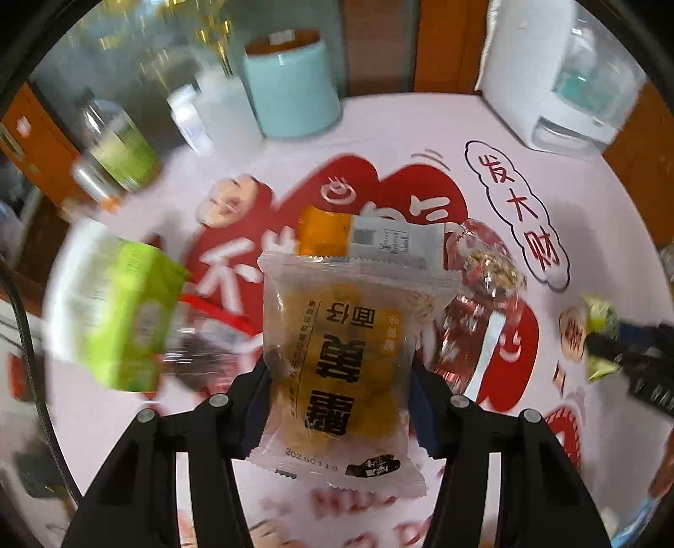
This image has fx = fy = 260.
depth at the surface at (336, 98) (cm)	27
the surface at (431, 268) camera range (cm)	20
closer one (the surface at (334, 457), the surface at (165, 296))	surface at (334, 457)
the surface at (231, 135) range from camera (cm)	26
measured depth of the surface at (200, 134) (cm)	27
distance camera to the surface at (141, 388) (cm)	18
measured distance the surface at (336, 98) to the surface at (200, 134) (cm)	19
